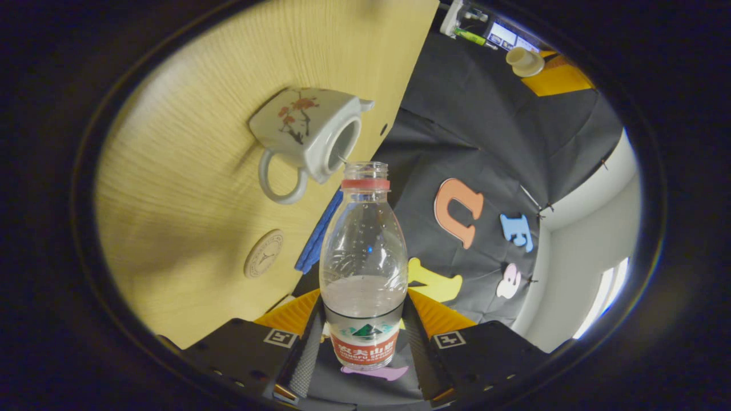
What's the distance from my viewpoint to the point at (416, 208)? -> About 74.7 centimeters
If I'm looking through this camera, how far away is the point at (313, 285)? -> About 57.7 centimeters
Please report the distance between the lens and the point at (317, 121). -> About 8.3 centimeters
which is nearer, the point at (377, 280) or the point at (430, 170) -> The point at (377, 280)
